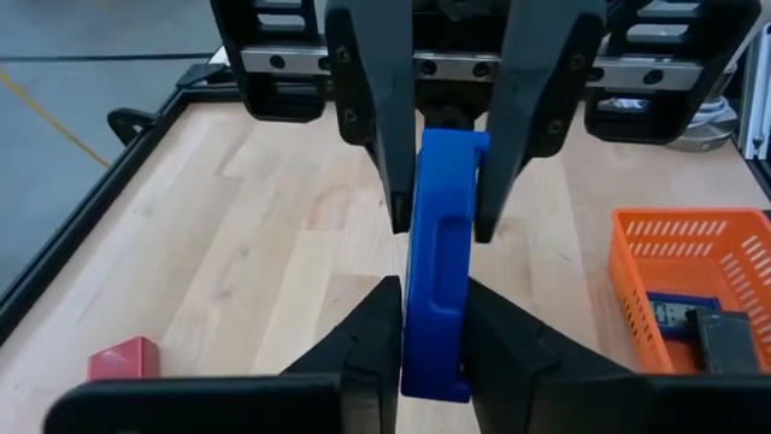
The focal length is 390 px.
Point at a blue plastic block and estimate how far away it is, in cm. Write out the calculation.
Location: (453, 150)
Opposite edges: (433, 400), (453, 130)
Span in pixels = √((453 - 433)² + (400 - 130)²) = 271 px
Physical span ≈ 6.0 cm
Distance from the camera = focal length · physical span / span in pixels = 390 · 6.0 / 271 = 8.6 cm
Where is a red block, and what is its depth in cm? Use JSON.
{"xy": [129, 361], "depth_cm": 31.5}
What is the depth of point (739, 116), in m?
0.429
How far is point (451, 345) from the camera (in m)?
0.084
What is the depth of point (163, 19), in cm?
303.8
